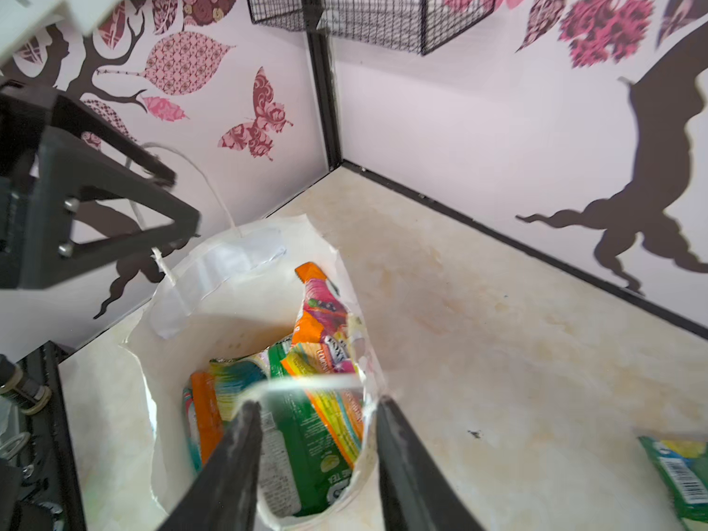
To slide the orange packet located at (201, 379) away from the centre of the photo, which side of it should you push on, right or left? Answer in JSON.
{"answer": "right"}
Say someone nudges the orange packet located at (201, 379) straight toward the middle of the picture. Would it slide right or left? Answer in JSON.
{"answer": "right"}
